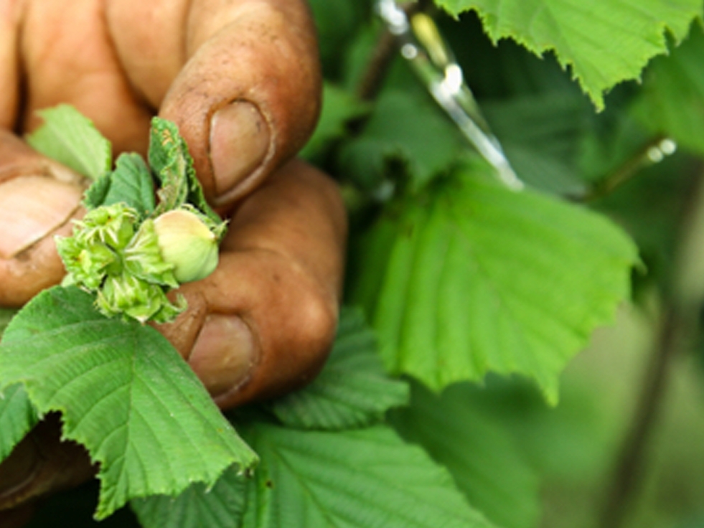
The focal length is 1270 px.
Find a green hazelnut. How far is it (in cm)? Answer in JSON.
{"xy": [186, 243], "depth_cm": 18.9}
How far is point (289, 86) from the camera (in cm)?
21.7
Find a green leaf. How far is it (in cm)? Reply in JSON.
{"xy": [491, 283], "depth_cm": 26.9}
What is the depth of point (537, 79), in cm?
32.0
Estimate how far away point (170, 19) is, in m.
0.250
